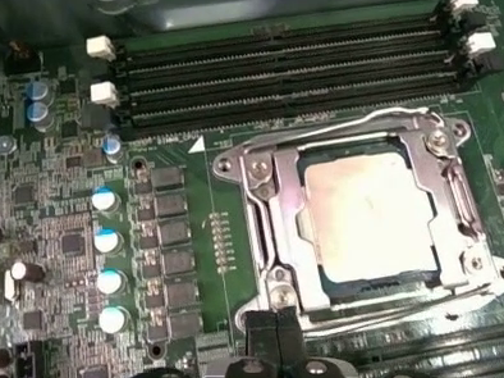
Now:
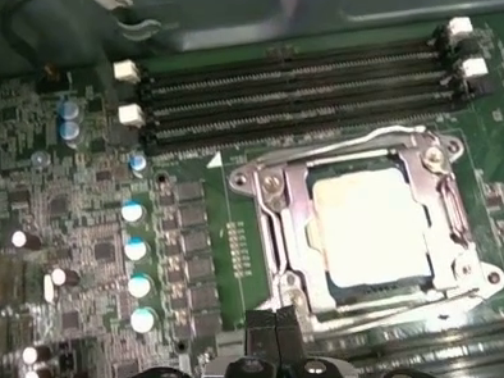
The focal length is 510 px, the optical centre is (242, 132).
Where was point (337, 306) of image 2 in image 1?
[331, 304]
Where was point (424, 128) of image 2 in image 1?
[426, 109]
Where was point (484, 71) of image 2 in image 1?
[491, 45]
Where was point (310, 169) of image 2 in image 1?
[301, 154]
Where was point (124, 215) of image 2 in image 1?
[95, 204]
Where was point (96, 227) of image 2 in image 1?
[65, 217]
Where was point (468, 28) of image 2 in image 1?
[473, 1]
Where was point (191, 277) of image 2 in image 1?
[168, 272]
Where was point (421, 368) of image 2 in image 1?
[427, 373]
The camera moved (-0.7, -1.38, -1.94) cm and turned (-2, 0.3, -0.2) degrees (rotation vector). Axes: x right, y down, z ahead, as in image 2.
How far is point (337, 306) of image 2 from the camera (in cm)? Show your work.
In image 1: (331, 304)
Lens distortion: small
Without the rotation = (331, 304) rotated by (2, -0.3, 0.2) degrees = (327, 285)
Disparity in y = 285 - 306 = -21 px
Pixels from centre = 285 - 132 = 153 px
Depth = (focal length × move down - pixels from centre × move ahead) / disparity = (510 × (-1.38) - 153 × (-1.94)) / (-21) = (-703.8 - (-296.82)) / (-21) = -406.98 / (-21) = 19.4 cm
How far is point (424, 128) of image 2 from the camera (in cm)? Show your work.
In image 1: (426, 109)
Lens distortion: small
Without the rotation = (426, 109) rotated by (2, -0.3, 0.2) degrees = (423, 92)
Disparity in y = 92 - 128 = -36 px
Pixels from centre = 92 - 132 = -40 px
Depth = (focal length × move down - pixels from centre × move ahead) / disparity = (510 × (-1.38) - (-40) × (-1.94)) / (-36) = (-703.8 - 77.6) / (-36) = -781.4 / (-36) = 21.7 cm
